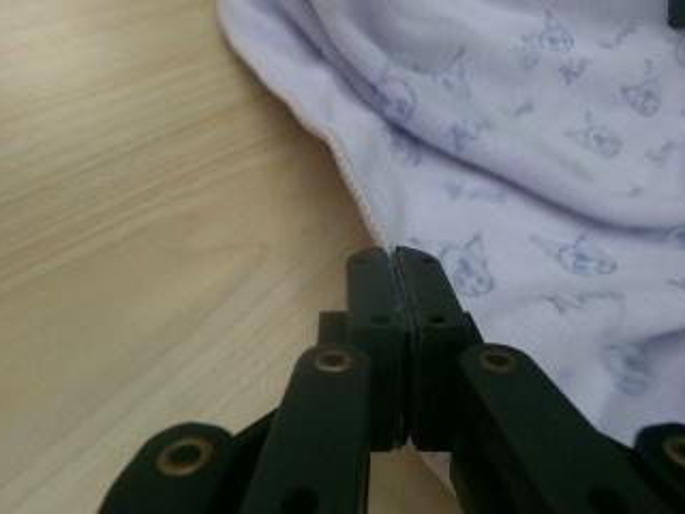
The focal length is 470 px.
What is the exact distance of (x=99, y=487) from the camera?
10.5 centimetres

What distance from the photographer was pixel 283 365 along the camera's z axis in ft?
0.43

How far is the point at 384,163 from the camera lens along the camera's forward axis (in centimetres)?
15.5

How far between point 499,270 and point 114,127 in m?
0.14

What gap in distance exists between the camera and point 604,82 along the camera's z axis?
0.21 metres

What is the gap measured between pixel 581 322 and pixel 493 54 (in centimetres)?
11.6

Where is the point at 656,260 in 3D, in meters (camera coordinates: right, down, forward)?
(0.115, 0.001, 0.169)

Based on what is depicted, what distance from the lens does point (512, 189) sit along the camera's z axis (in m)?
0.17

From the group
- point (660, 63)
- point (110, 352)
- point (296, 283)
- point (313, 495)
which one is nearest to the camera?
point (313, 495)

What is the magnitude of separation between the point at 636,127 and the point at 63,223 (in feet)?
0.75

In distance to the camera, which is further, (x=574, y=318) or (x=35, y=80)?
(x=35, y=80)

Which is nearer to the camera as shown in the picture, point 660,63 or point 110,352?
point 110,352

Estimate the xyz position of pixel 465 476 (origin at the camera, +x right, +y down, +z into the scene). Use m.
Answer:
(0.019, 0.034, 0.071)

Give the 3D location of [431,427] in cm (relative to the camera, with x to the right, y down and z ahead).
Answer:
(1.5, 2.9, 8.0)

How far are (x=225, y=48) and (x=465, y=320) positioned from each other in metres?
0.17

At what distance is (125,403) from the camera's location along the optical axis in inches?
4.52

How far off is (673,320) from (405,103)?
11.5 centimetres

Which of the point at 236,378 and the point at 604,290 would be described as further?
the point at 604,290

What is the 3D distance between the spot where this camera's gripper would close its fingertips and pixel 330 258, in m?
0.04

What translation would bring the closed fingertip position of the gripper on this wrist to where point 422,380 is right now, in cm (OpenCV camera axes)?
(0.3, 1.3, -3.4)

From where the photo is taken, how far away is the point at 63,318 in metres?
0.12

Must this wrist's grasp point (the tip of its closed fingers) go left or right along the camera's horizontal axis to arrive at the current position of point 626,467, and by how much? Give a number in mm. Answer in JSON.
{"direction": "right", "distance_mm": 21}

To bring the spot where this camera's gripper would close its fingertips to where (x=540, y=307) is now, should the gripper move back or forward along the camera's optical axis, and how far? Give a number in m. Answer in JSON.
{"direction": "forward", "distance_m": 0.023}

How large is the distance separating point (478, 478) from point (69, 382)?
9.9 centimetres

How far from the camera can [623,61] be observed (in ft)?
0.70

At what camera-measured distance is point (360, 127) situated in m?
0.16

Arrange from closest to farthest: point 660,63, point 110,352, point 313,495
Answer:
point 313,495 < point 110,352 < point 660,63
